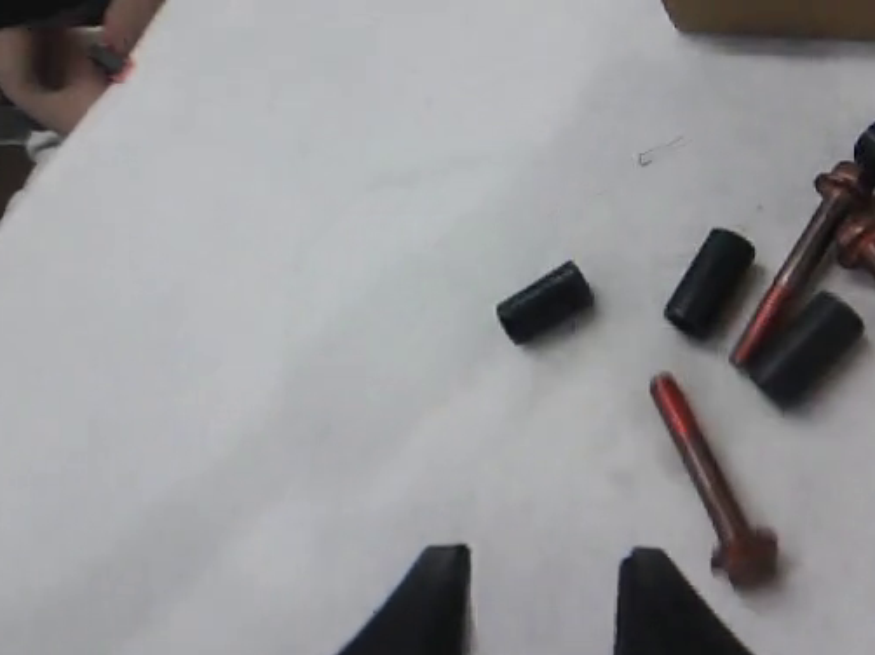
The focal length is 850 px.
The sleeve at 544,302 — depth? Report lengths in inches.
12.4 in
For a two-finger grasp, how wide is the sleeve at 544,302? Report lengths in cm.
1.9 cm
